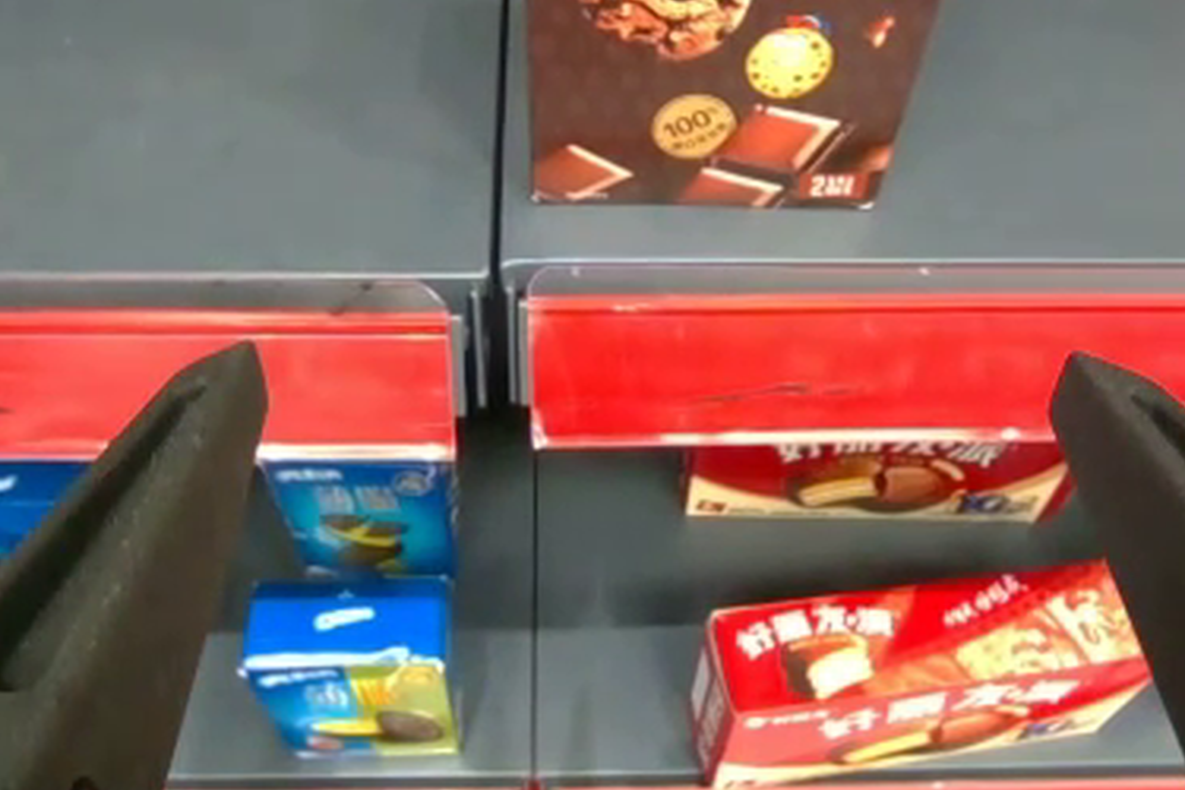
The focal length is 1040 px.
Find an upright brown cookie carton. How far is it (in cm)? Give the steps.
Location: (722, 23)
Opposite edges: (529, 26), (933, 26)
Size in pixels = 933 - 529 = 404 px
Actual size ≈ 9.1 cm
Distance from the camera = focal length * actual size / size in pixels = 1040 * 9.1 / 404 = 23.4 cm
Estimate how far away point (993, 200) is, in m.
0.281
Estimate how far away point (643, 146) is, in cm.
26.0
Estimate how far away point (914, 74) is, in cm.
24.1
